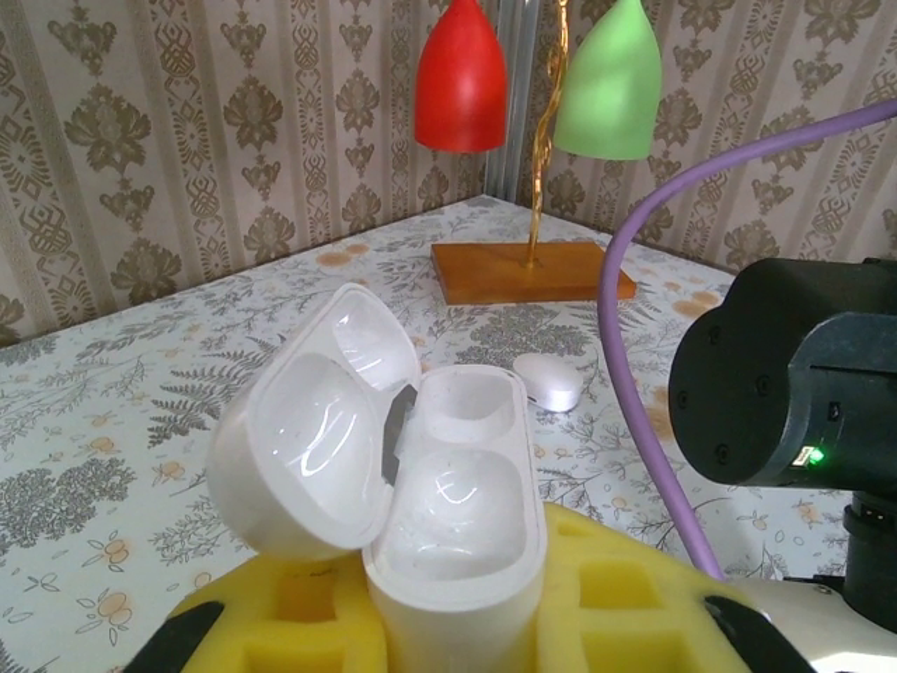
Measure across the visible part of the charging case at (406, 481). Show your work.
Physical size ≈ 4.0 cm
Opposite edges: (269, 362), (539, 596)
Size in the image = √((539 − 269)² + (596 − 362)²) = 357 px
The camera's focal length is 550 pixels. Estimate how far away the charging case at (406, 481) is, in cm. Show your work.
Depth = focal length × physical size / size in the image = 550 × 4.0 / 357 = 6.2 cm
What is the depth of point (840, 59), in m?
0.581
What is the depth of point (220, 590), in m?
0.065
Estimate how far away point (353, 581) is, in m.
0.066
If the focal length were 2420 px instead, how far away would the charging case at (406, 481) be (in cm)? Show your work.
Depth = focal length × physical size / size in the image = 2420 × 4.0 / 357 = 27.1 cm
